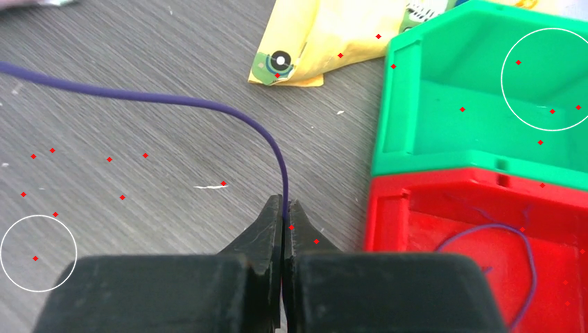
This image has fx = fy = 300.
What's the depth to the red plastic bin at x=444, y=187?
17.2 centimeters
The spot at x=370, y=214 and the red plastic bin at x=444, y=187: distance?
4.9 centimeters
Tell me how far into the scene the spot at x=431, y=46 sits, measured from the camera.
23.1 centimeters
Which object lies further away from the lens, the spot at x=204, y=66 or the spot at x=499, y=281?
The spot at x=204, y=66
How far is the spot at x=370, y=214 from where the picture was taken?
20.0 centimeters
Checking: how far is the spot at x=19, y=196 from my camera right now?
22.2 centimeters
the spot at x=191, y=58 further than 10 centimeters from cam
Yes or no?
Yes
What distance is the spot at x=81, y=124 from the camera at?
24.2 centimeters
